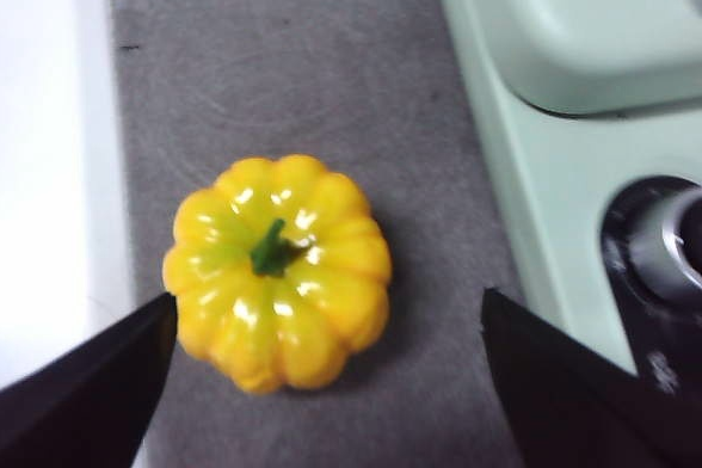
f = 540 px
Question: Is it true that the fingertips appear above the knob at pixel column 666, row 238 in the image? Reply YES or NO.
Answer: NO

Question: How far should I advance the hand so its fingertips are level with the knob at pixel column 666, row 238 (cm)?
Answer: 3.5 centimetres

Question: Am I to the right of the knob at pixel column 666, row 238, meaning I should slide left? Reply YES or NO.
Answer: NO

